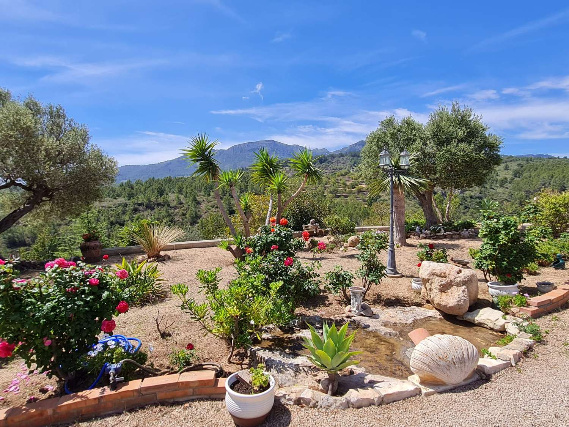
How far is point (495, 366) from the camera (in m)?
3.100
